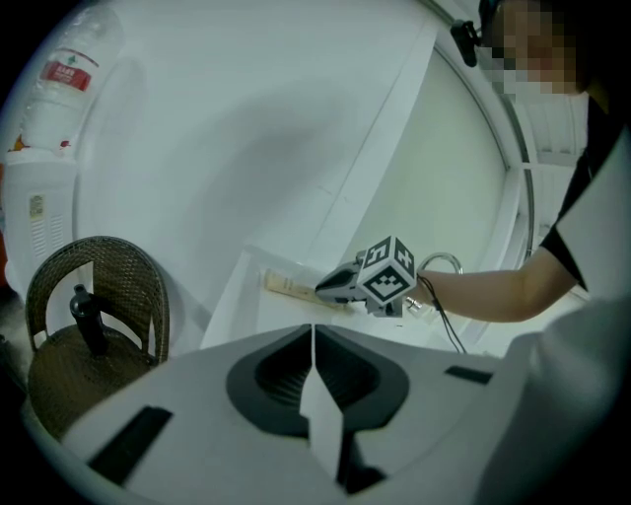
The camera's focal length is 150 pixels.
whats closer to the camera the spot at (400, 257) or the spot at (397, 150)
=> The spot at (400, 257).
how far the spot at (397, 150) from the spot at (409, 245)
(in cm)
=> 43.7 centimeters.
depth check: the spot at (409, 245) vs the spot at (284, 316), which is farther
=> The spot at (409, 245).
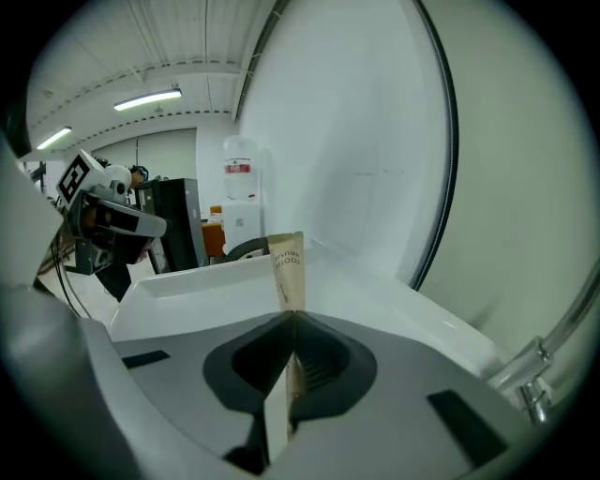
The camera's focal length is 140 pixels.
whats closer to the camera the spot at (216, 248) or the spot at (414, 164)
=> The spot at (414, 164).
how far the spot at (414, 164) from the spot at (357, 206)
(in cm)
=> 14.5 centimeters.
depth check: the spot at (196, 139) vs the spot at (226, 279), which is farther
=> The spot at (196, 139).
